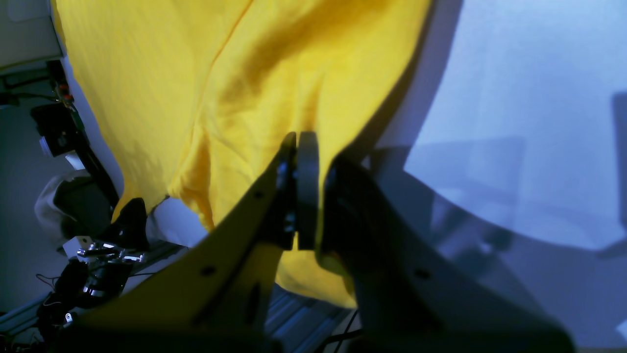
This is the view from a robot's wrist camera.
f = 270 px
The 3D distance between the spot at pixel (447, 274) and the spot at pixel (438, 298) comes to 0.008 meters.
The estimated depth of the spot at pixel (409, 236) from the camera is 0.069 meters.
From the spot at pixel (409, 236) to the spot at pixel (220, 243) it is 0.047 meters.
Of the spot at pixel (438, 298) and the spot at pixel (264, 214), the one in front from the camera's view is the spot at pixel (438, 298).
